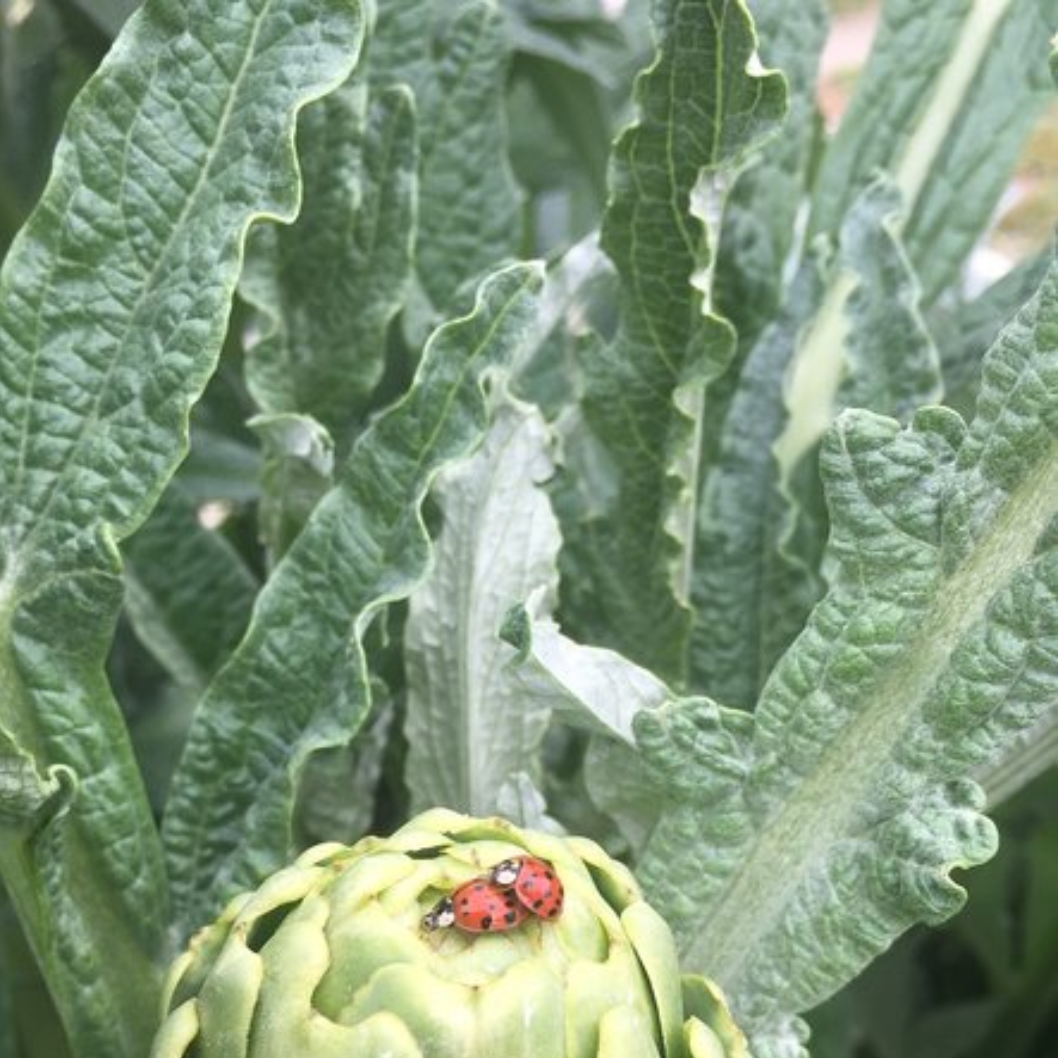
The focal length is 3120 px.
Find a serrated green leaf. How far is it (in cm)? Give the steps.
Position in the image: (328, 617)
Edge pixels: (175, 908), (509, 268)
Size in the image = sqrt((509 - 175)^2 + (908 - 268)^2) = 722 px
Actual size: about 7.2 cm
Distance from the camera = focal length * actual size / size in the image = 3120 * 7.2 / 722 = 31.1 cm
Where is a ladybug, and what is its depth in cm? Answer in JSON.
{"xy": [476, 908], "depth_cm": 25.7}
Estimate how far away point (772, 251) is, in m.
0.372
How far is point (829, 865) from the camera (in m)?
0.294
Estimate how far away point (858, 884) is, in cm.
29.1
